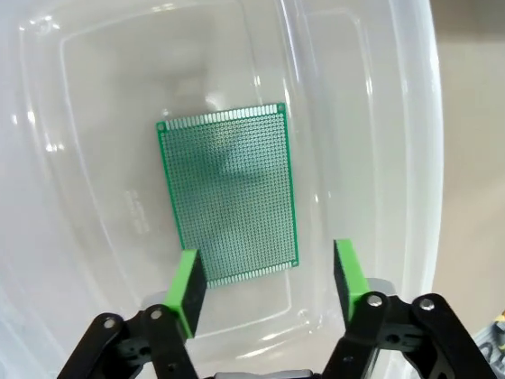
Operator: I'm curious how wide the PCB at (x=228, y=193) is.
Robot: 8.1 cm.
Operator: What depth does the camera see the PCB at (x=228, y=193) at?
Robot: 21.2 cm.
